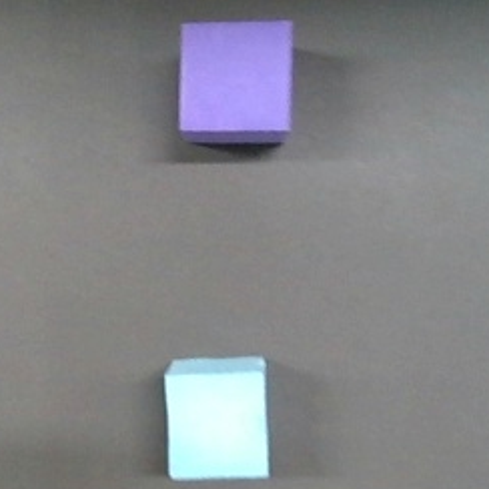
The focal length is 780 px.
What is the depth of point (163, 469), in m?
0.516
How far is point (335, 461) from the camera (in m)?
0.500
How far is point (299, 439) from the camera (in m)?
0.501
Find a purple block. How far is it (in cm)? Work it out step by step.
Position in the image: (237, 63)
Edges: (235, 23), (235, 143)
Span in the image = 143 - 23 = 120 px
Actual span ≈ 6.5 cm
Distance = focal length × actual span / span in the image = 780 × 6.5 / 120 = 42.2 cm
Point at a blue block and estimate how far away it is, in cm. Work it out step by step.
Position in the image: (219, 437)
Edges: (170, 420), (266, 417)
Span in the image = √((266 - 170)² + (420 - 417)²) = 96 px
Actual span ≈ 5.4 cm
Distance = focal length × actual span / span in the image = 780 × 5.4 / 96 = 43.9 cm
